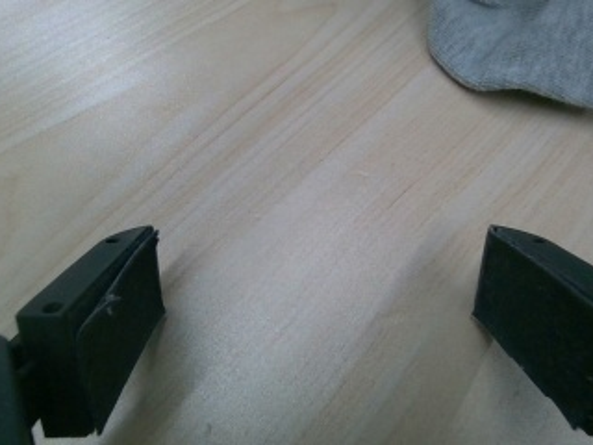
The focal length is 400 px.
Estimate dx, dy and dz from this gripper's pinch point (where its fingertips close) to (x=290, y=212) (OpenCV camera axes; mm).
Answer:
(-7, -10, 3)

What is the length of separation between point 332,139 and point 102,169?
0.072 meters

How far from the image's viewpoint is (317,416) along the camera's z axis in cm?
9.3

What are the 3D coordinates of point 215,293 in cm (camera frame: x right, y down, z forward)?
(-2.1, 1.9, 10.5)

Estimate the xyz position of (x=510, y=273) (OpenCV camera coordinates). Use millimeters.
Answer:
(42, 10, 80)

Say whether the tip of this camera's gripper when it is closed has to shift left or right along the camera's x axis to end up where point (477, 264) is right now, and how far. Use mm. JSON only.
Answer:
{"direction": "right", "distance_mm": 45}

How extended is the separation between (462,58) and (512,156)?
4.4 centimetres

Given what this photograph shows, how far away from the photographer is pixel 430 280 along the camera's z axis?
109mm

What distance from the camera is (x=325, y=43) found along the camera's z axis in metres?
0.150

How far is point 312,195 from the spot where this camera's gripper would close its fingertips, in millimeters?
17

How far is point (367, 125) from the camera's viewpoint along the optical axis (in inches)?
5.23

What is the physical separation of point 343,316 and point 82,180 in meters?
0.086

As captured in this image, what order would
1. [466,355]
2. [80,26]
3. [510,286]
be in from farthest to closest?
[80,26], [466,355], [510,286]

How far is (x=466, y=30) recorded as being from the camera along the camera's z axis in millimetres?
156

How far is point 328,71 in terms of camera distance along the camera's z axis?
14.3cm

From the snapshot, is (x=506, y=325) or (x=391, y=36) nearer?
(x=506, y=325)

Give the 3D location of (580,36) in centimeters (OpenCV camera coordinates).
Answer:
(9.8, -6.4, 14.2)

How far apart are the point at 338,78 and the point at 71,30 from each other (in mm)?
102

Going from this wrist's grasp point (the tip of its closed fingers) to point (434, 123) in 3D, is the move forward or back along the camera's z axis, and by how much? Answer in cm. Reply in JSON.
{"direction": "forward", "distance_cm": 2.0}

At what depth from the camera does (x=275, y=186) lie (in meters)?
0.120

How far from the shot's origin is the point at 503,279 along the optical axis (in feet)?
0.272

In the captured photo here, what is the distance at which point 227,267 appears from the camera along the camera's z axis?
0.108 m

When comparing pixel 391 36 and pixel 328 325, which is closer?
pixel 328 325

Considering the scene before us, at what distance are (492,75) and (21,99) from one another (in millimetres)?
160

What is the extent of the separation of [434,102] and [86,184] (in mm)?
116

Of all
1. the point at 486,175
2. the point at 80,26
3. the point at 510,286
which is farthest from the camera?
the point at 80,26

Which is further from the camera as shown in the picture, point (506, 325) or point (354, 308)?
point (354, 308)
